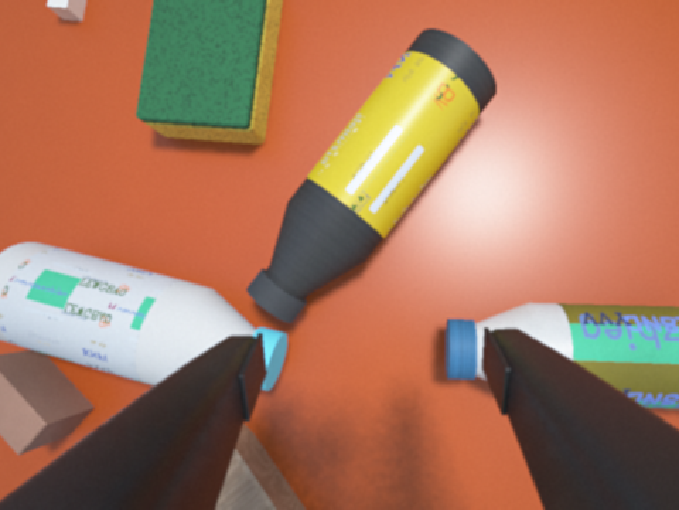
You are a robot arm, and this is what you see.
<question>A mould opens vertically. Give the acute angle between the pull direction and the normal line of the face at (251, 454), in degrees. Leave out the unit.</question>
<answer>90</answer>
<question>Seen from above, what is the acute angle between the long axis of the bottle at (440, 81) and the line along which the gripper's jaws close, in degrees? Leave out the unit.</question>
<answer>50</answer>
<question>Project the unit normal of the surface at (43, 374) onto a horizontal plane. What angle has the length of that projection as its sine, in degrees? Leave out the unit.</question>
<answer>90</answer>
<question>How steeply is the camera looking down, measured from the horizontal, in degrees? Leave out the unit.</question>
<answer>80</answer>
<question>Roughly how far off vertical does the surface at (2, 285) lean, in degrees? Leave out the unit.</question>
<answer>79</answer>
